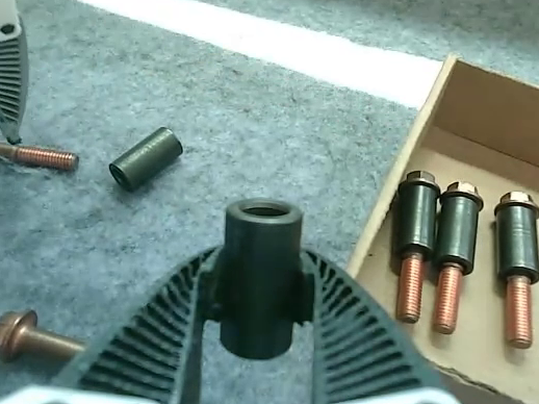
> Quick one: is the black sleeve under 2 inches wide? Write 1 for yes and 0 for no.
1
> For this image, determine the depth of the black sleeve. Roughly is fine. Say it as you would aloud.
Four inches.
